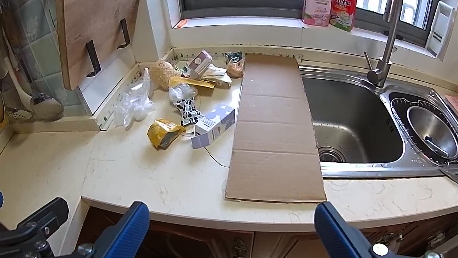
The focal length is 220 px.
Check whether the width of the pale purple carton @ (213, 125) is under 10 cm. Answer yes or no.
Yes
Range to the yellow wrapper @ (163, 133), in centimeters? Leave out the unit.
39.0
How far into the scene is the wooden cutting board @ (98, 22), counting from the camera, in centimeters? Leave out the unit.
33.3
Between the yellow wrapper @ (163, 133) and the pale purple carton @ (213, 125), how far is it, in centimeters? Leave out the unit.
9.5
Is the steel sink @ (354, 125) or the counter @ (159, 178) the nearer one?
counter
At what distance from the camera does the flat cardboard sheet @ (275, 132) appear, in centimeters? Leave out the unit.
41.8
